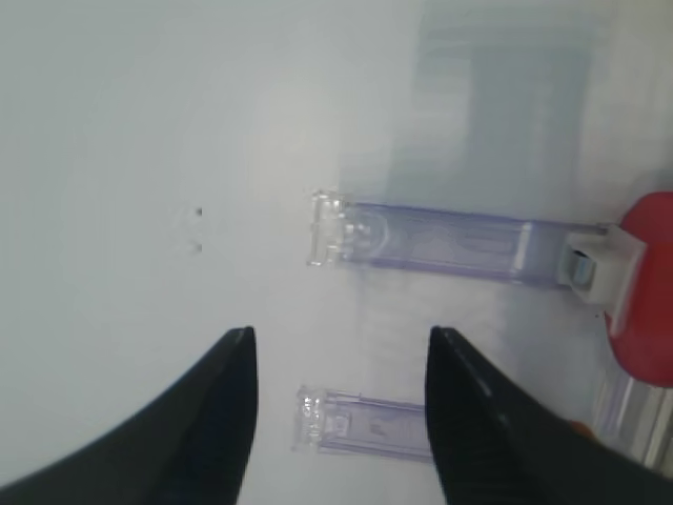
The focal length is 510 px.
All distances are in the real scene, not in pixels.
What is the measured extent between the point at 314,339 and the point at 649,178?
7.35 inches

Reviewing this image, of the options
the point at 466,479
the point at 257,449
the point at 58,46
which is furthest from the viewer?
the point at 257,449

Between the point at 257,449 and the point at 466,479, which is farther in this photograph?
the point at 257,449

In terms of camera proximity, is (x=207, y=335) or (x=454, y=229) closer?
(x=454, y=229)

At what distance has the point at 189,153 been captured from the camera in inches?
10.60

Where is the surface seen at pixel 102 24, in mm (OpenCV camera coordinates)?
(-117, -101, 258)

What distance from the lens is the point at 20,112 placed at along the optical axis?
27.4 centimetres

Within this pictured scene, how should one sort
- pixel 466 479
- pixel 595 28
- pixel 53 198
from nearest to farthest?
pixel 466 479
pixel 595 28
pixel 53 198

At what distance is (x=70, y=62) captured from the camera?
0.26 m

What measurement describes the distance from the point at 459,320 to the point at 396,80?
129 millimetres

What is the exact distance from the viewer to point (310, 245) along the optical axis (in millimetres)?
274

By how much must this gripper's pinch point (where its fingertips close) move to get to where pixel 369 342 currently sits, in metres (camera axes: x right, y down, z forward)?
(0.017, 0.035, 0.164)

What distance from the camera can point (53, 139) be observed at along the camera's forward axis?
0.28m

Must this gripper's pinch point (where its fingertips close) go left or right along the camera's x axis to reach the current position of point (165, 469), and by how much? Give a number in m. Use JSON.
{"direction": "left", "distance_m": 0.022}

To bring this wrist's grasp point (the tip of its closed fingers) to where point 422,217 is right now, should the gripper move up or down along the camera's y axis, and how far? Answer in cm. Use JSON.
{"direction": "up", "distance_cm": 3.4}

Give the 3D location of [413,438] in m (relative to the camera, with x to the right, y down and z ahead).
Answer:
(0.043, 0.120, 0.296)

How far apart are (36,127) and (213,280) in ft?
0.40

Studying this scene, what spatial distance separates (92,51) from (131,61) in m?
0.02

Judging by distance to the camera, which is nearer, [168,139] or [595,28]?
[595,28]

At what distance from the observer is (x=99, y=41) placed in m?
0.26

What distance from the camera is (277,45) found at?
25.1 centimetres

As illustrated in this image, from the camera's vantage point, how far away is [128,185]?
27.8cm

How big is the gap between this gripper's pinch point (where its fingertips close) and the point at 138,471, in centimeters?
6.3

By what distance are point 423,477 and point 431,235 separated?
0.15 meters

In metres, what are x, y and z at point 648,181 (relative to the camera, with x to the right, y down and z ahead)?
(0.148, -0.023, 0.247)

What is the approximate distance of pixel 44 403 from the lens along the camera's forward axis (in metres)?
0.32

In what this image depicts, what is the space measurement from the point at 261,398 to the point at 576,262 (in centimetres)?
18.6
